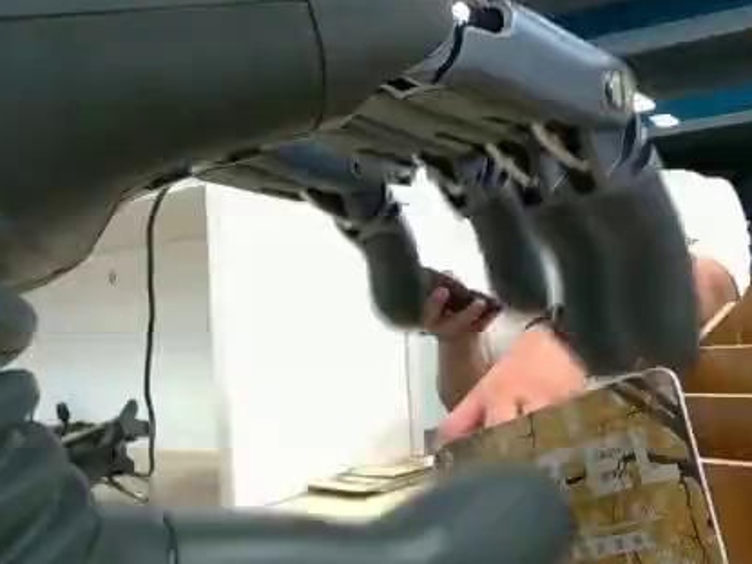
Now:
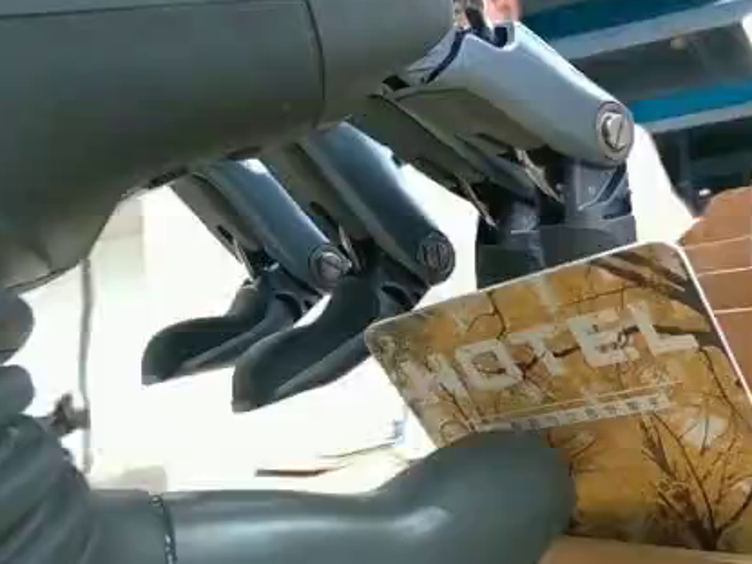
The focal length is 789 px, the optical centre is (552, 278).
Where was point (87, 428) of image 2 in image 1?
[151, 436]
